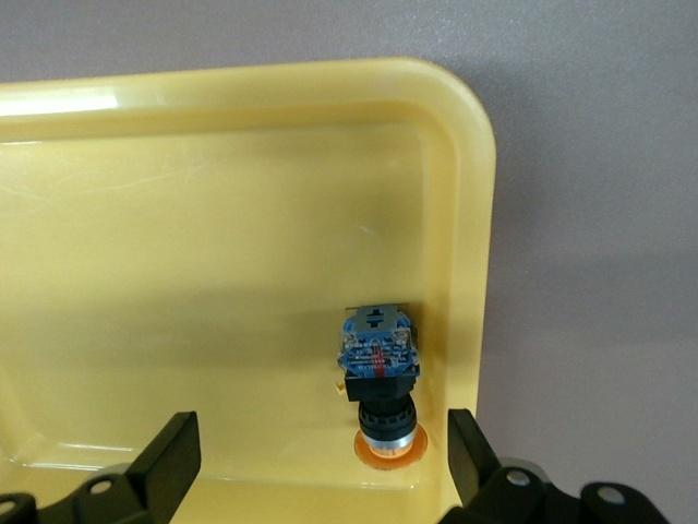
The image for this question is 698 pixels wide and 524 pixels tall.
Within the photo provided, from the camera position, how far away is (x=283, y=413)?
0.813 ft

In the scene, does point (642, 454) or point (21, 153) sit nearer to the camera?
point (21, 153)

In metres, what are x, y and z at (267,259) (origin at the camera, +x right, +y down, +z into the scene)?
(-0.041, -0.002, 0.209)

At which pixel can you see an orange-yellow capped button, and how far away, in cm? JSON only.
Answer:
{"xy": [378, 383], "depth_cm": 19.2}

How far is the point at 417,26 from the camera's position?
160 millimetres

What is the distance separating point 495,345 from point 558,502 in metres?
0.115

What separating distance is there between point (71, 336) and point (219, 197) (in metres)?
0.134

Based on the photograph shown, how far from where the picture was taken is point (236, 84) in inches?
6.10

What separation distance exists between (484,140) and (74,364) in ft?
0.851

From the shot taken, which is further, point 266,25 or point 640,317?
point 640,317

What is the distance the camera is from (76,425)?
27.3 cm

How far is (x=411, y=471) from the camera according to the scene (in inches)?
9.96

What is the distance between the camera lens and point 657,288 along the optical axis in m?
0.190

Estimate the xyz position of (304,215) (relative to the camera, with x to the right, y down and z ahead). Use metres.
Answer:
(-0.022, -0.022, 0.198)

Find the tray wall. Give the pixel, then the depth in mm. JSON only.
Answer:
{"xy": [469, 217], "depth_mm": 166}

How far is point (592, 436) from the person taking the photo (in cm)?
22.7

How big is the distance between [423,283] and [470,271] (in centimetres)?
3.2

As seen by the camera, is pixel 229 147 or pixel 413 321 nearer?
pixel 229 147

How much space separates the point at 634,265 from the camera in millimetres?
187
